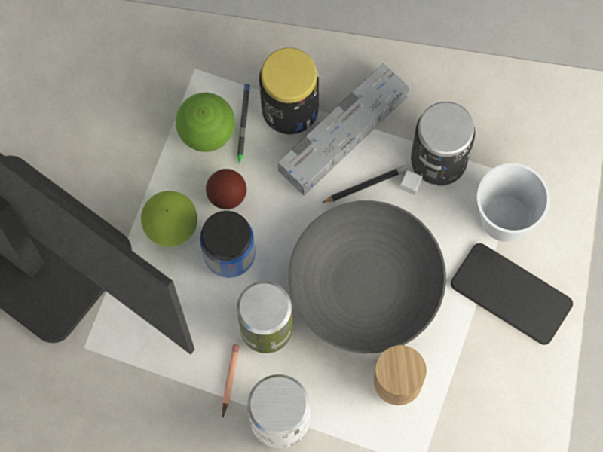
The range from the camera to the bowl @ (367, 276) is 2.22 m.
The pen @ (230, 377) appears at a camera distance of 2.18 m.
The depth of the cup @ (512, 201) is 2.25 m.
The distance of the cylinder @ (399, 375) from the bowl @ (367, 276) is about 0.16 m.
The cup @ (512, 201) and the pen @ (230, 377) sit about 0.43 m from each other.
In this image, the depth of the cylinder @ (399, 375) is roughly 2.12 m.
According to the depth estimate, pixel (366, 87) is 2.25 m from the camera.
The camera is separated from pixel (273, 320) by 2.09 m.
